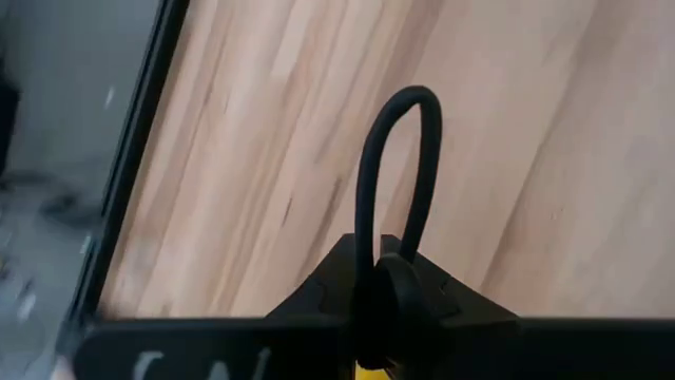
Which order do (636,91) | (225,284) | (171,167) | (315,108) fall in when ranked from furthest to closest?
1. (171,167)
2. (225,284)
3. (315,108)
4. (636,91)

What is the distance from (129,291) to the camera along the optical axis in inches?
15.76

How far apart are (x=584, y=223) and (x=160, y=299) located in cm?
42.0

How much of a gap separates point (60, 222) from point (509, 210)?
18.36 inches

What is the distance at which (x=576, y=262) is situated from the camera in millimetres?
254

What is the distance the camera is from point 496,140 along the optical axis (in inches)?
10.79

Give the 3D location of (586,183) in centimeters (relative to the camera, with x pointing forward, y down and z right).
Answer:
(25.3, -0.7, 18.4)

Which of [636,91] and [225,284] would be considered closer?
[636,91]

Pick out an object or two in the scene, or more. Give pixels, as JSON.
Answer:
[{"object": "looped black cable", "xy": [396, 174]}]

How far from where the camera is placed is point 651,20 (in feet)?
0.794

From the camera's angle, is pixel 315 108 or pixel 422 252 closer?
pixel 422 252

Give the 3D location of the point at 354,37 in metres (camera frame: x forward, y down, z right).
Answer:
(0.315, -0.144, 0.013)

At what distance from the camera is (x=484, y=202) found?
10.86 inches

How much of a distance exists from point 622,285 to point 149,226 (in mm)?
451

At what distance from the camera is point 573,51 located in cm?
25.7

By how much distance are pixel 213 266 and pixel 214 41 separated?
242mm

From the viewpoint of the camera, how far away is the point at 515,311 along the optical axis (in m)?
0.267

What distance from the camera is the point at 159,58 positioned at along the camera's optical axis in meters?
0.379
